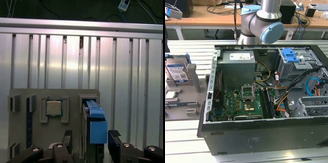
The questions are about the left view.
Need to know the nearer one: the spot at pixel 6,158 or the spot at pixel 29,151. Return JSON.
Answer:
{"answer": "spot at pixel 29,151"}
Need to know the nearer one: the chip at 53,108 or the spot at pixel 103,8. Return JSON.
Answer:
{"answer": "chip at 53,108"}
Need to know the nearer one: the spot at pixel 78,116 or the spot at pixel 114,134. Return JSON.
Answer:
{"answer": "spot at pixel 114,134"}
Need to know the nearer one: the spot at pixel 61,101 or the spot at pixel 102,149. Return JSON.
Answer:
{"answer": "spot at pixel 102,149"}
